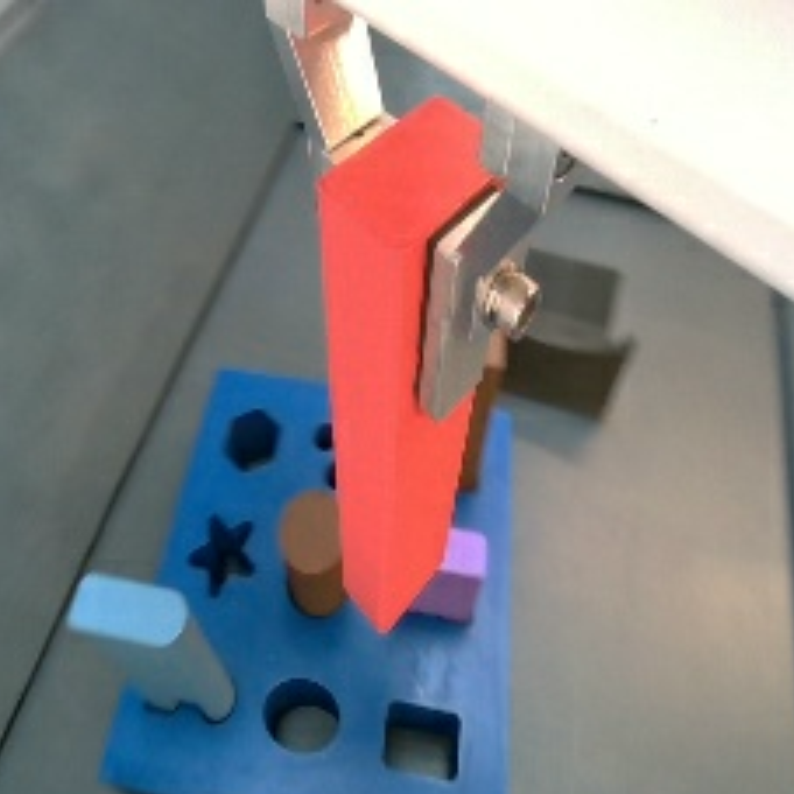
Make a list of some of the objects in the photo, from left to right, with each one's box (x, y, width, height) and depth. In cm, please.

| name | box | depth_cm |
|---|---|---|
| light blue block | [66, 574, 168, 147] | 23.9 |
| brown cylinder | [280, 490, 66, 126] | 31.4 |
| purple block | [409, 528, 77, 95] | 32.0 |
| brown block | [458, 332, 49, 161] | 29.9 |

